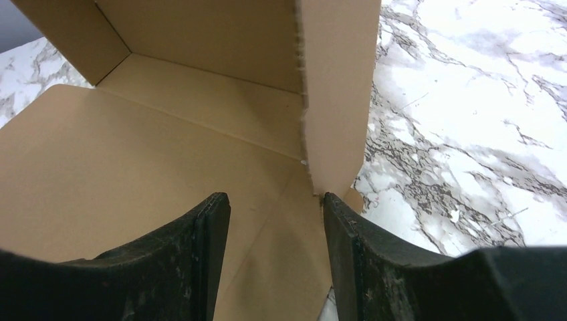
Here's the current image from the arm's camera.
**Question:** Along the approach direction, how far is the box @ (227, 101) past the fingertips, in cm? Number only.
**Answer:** 13.7

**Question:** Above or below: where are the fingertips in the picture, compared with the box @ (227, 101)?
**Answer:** below

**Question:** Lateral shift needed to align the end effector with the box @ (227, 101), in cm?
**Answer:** left 4.8

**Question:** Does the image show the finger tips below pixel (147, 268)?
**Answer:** no

